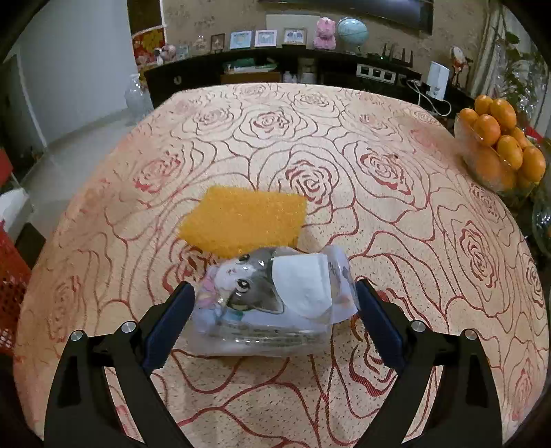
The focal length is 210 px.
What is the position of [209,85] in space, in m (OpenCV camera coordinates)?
(-0.383, -0.854, 1.033)

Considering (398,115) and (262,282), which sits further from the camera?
(398,115)

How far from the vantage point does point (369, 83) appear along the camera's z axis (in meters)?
0.882

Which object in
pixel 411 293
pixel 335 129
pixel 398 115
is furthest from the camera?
pixel 398 115

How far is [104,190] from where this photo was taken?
200 mm

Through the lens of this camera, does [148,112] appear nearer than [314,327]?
No

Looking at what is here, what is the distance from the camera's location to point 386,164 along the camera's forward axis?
0.700ft

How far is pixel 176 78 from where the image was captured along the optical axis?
0.961 metres

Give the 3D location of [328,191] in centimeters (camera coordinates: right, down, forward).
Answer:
(4.9, -3.2, 18.4)

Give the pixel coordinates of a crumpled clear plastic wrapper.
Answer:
[276,296]

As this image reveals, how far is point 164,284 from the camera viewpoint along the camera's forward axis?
131mm

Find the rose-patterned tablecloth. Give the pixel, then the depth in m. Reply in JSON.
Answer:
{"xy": [310, 145], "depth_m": 0.234}

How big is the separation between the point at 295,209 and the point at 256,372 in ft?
0.348

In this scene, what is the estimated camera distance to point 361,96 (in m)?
0.384

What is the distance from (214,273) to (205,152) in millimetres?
172

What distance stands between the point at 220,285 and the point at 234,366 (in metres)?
0.051

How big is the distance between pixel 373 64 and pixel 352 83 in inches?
7.47

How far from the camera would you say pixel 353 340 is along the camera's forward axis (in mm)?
107

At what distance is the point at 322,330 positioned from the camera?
85mm
